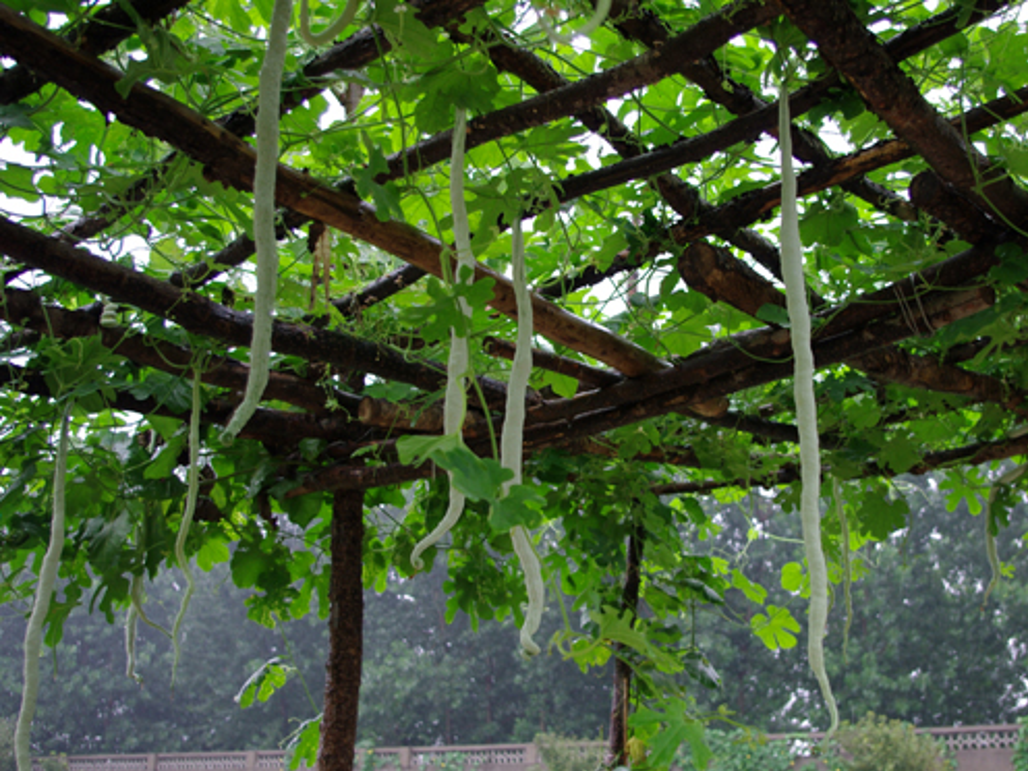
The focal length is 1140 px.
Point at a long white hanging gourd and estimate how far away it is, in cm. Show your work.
Pixel: (803, 413)
Edge pixels: (784, 83), (834, 730)
Apparent size = √((834 − 784)² + (730 − 83)²) = 649 px
Physical size ≈ 133.4 cm
Distance from the camera = focal length × physical size / apparent size = 1140 × 133.4 / 649 = 234.3 cm
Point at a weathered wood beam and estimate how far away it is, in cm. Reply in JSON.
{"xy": [902, 150], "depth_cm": 272.3}
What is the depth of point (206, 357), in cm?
304.3
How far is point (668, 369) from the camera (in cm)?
314.3
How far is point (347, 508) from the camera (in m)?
3.751
